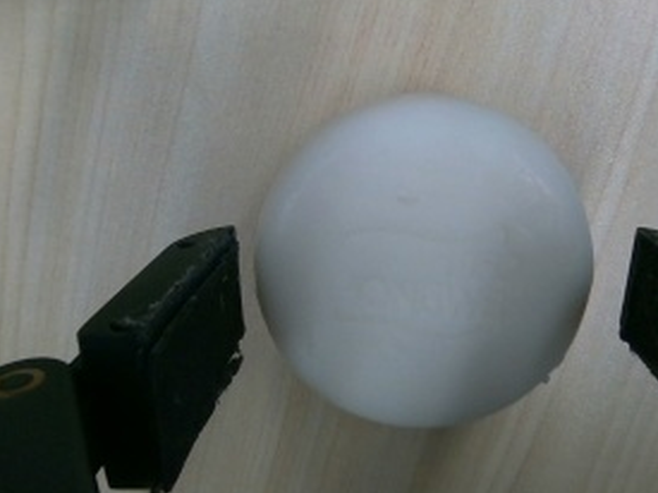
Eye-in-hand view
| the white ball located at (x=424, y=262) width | 0.06 meters |
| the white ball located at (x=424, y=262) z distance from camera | 0.08 meters |
